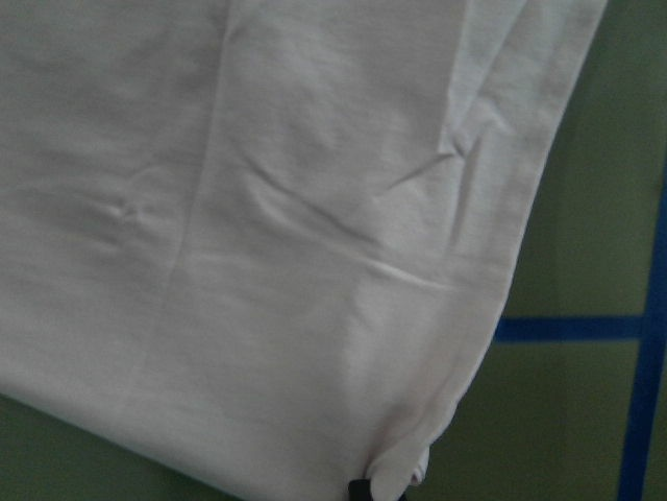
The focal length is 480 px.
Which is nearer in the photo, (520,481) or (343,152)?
(343,152)

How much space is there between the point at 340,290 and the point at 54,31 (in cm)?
12.8

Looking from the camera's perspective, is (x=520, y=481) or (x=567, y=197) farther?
(x=520, y=481)

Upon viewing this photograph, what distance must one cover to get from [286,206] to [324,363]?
0.06 m

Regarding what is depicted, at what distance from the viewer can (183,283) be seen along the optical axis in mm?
175

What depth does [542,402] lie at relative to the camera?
0.610 feet

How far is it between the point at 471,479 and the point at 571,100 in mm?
148

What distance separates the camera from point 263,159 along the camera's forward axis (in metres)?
0.17

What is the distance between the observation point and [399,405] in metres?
0.17

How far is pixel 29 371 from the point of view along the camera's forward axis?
7.08 inches

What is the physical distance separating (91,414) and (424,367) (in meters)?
0.12

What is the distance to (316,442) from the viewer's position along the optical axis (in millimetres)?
171

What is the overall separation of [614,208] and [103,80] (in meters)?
0.18

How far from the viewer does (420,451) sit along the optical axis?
156mm

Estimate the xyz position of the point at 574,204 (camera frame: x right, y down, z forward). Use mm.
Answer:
(84, -16, 169)

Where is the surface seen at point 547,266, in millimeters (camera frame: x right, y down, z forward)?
(77, 6, 174)

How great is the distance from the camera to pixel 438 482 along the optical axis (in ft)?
0.64

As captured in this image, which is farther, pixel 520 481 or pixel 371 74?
pixel 520 481

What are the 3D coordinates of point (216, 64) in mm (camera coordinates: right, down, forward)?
(-40, -62, 161)

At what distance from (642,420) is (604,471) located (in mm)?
26

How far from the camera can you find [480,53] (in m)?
0.16
